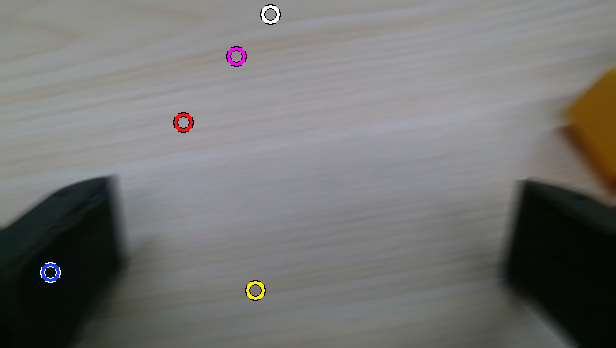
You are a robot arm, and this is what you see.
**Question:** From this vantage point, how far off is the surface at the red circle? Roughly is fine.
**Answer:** 11 cm

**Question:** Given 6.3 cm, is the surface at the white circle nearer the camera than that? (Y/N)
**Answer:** N

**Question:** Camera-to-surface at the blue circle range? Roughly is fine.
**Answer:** 6 cm

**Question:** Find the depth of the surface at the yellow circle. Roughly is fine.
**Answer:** 9 cm

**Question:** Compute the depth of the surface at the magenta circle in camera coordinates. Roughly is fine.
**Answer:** 13 cm

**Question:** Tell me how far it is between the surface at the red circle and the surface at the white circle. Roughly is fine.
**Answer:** 5 cm

